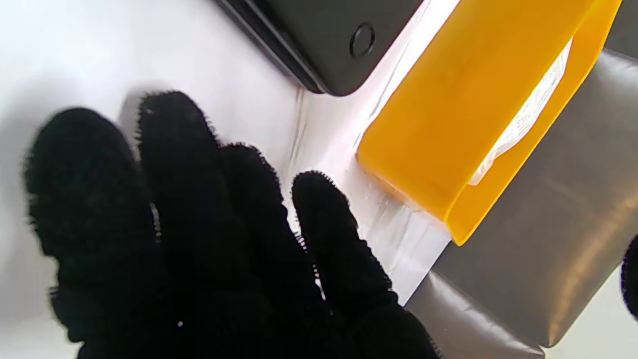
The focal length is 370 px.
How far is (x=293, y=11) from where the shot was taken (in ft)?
0.343

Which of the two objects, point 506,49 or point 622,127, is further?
point 622,127

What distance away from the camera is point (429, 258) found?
1.682 ft

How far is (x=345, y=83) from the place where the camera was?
0.137 meters

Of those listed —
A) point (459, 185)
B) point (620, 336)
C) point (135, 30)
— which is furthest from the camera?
point (620, 336)

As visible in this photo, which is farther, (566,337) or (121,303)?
(566,337)

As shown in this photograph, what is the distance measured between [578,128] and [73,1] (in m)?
0.586

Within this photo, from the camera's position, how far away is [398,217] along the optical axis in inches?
12.62

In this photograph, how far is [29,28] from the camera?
0.261 ft

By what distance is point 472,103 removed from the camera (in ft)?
0.578

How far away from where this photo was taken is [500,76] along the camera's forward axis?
0.568ft

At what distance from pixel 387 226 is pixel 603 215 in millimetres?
339

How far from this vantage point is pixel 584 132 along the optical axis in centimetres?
49.6

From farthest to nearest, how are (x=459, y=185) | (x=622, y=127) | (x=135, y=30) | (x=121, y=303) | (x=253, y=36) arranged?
(x=622, y=127) > (x=459, y=185) > (x=253, y=36) > (x=135, y=30) > (x=121, y=303)

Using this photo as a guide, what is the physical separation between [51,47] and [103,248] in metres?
0.047

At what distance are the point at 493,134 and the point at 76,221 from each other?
0.528 ft

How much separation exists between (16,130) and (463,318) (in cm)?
55.0

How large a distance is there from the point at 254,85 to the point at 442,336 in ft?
1.682

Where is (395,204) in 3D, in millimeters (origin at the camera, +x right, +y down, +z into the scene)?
(62, 21, 297)

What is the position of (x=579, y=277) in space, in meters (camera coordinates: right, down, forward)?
(0.328, 0.123, 0.455)

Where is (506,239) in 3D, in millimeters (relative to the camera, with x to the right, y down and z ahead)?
(262, 84, 510)

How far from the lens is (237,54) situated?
0.394 feet
